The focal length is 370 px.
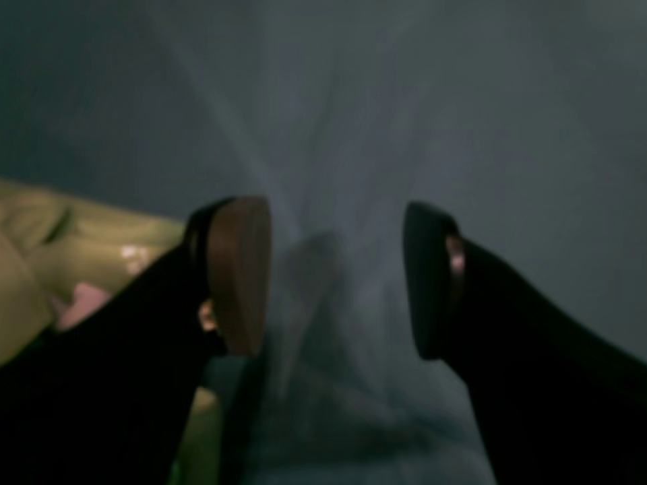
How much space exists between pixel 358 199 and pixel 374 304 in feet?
0.14

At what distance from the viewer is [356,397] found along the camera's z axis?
0.14 m

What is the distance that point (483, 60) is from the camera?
5.58 inches

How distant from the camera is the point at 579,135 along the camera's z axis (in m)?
0.13

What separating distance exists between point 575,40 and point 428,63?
0.172 ft

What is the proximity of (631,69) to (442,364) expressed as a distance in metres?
0.12

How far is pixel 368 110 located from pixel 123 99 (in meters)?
0.16

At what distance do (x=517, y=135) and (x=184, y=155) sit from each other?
0.16 m

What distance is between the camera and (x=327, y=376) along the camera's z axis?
0.15 m

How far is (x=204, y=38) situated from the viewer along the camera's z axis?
209 mm

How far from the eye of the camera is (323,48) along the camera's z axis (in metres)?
0.17

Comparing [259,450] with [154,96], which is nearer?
[259,450]

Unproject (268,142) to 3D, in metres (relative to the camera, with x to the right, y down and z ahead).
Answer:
(-0.026, -0.048, 0.177)

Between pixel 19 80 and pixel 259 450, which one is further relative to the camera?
pixel 19 80

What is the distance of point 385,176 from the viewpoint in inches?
5.92

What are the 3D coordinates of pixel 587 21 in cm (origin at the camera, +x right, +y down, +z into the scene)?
(9.6, -8.0, 13.0)

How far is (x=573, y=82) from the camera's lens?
129mm

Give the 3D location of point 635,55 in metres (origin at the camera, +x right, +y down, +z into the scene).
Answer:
(0.108, -0.065, 0.123)

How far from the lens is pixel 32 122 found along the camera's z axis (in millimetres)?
258

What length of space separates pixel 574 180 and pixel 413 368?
87 mm

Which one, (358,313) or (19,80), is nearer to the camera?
(358,313)
